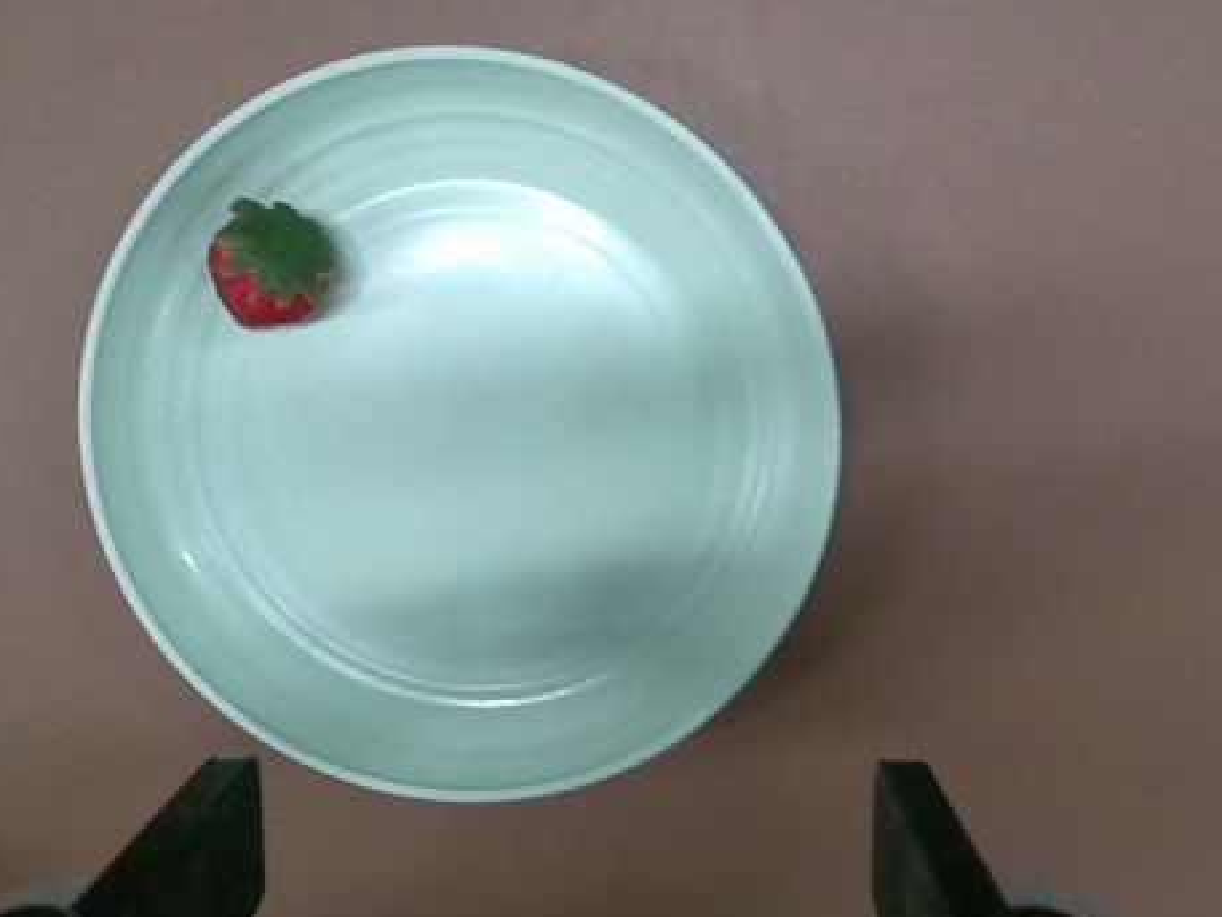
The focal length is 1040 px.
open gripper how much for the small red strawberry at (268, 257)?
~3.0 centimetres
Estimate the pale mint-green plate at (477, 528)'s real width, not how big it looks in the image.
~19.6 centimetres
Calculate the distance from the pale mint-green plate at (477, 528) to the small red strawberry at (268, 257).
~9.1 centimetres
What's the distance to the pale mint-green plate at (477, 528) from the camera position?
~29.0 centimetres
Tell me the distance from the viewpoint to the small red strawberry at (268, 257).
~26.0 centimetres
